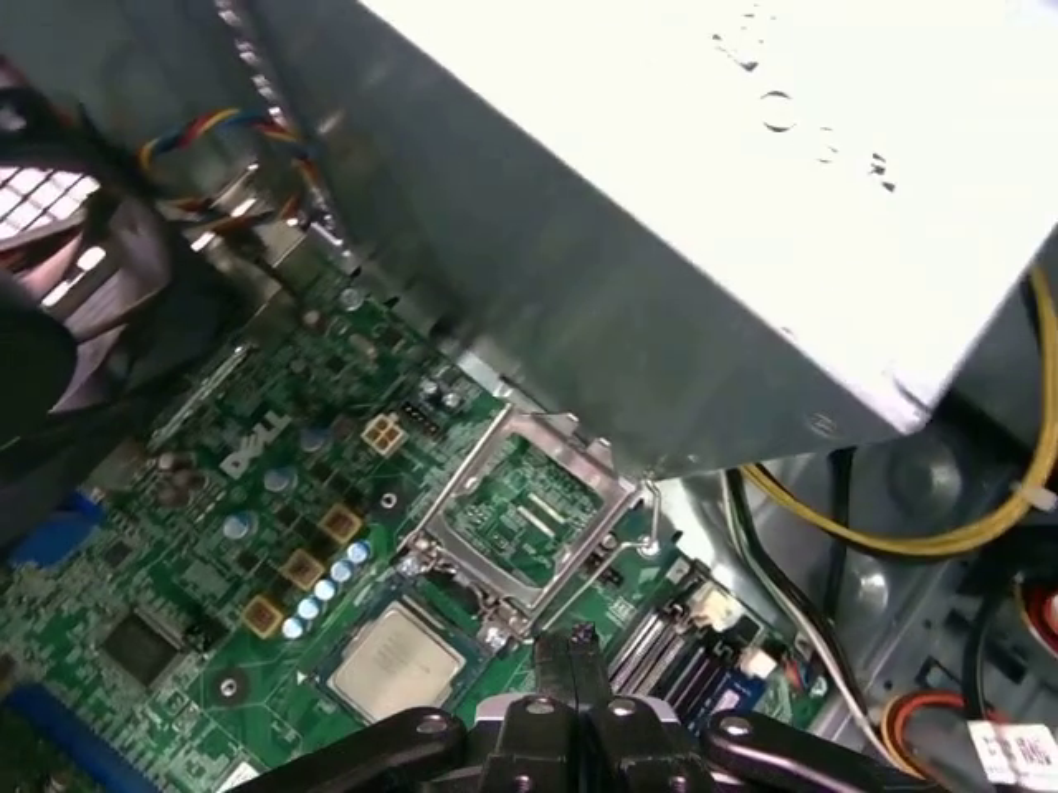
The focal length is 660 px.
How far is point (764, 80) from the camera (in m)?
0.092
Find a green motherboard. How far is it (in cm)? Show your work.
Location: (258, 565)
Opposite edges: (156, 425), (452, 709)
Size in the image = sqrt((452 - 156)^2 + (709 - 425)^2) = 410 px
Physical size ≈ 13.3 cm
Depth = focal length * physical size / size in the image = 660 * 13.3 / 410 = 21.4 cm
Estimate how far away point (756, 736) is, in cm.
9.8
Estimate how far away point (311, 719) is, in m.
0.203
